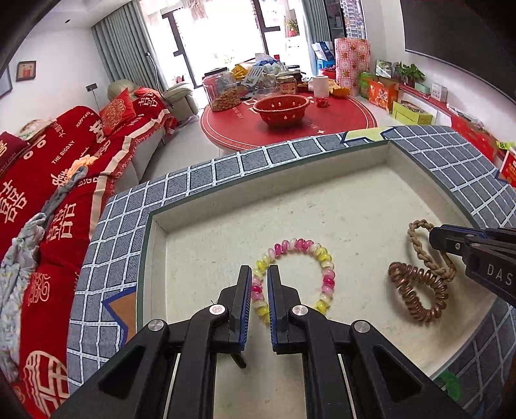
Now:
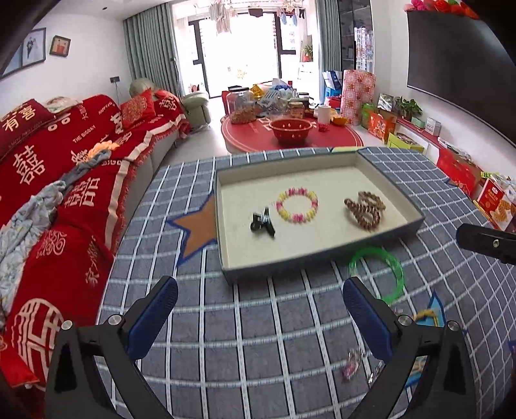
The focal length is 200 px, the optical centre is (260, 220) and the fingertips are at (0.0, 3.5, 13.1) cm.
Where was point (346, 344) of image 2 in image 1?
out of view
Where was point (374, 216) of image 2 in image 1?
[436, 288]
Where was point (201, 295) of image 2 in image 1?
out of view
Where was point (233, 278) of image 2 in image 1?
out of view
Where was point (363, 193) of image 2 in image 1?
[415, 226]
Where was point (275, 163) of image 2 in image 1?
[255, 180]
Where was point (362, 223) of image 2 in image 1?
[418, 312]
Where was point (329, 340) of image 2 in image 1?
out of view
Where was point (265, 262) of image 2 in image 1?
out of view
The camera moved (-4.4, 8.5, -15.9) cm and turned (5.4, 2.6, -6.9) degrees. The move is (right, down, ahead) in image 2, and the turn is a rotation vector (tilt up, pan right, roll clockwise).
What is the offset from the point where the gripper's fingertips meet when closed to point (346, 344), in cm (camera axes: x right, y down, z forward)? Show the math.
In image 1: out of view, so can't triangulate
Depth ≈ 15.5 cm
Right of the camera ≈ 8.4 cm
Down from the camera ≈ 12.2 cm
From the fingertips = (right, down, depth) − fingertips = (8.4, 12.2, 15.5) − (0.0, 3.5, 13.1) = (8.4, 8.7, 2.4) cm
Would the fingertips close on that exact spot? no
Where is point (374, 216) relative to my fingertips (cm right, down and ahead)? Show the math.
In image 1: (436, 288)
Lens distortion: too large to triangulate
Depth ≈ 25.4 cm
Right of the camera ≈ 16.4 cm
Down from the camera ≈ -0.7 cm
From the fingertips = (right, down, depth) − fingertips = (16.4, -0.7, 25.4) − (0.0, 3.5, 13.1) = (16.4, -4.2, 12.3) cm
Would the fingertips close on that exact spot? no
